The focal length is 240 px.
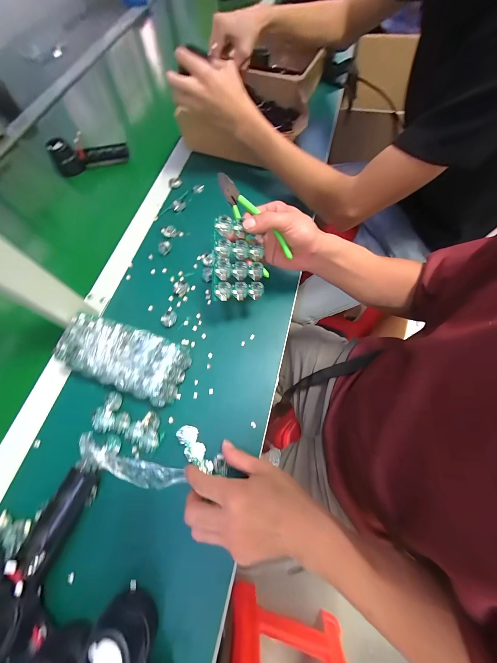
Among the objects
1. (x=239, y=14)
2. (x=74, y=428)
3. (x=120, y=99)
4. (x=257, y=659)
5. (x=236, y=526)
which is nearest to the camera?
(x=236, y=526)

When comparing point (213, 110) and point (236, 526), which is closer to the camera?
point (236, 526)

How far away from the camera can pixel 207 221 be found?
0.489 metres

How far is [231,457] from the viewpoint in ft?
0.964

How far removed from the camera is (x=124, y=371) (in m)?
0.314

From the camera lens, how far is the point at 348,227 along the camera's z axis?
0.460 meters

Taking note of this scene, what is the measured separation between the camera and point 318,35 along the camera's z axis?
1.768 feet

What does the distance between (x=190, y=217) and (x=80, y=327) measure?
0.291 meters

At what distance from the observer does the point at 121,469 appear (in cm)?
30.4

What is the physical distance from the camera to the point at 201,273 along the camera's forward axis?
0.418 metres

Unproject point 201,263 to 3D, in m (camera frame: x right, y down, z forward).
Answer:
(-0.082, -0.119, 0.423)

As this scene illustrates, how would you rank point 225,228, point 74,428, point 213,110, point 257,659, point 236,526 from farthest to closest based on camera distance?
point 257,659, point 213,110, point 74,428, point 225,228, point 236,526

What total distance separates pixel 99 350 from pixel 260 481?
26.0 cm

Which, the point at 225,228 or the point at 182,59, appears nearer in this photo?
the point at 225,228

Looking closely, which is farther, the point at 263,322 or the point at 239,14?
the point at 239,14

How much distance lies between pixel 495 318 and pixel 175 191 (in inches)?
21.08

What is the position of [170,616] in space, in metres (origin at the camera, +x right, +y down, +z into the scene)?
(-0.089, 0.325, 0.274)

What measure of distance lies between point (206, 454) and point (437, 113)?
0.562 metres

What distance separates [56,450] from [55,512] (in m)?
0.084

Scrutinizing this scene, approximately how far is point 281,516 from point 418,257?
0.669m

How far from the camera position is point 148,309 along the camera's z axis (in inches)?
15.55

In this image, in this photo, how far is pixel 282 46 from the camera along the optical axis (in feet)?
1.807

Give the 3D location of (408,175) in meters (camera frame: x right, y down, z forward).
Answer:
(0.250, -0.244, 0.376)
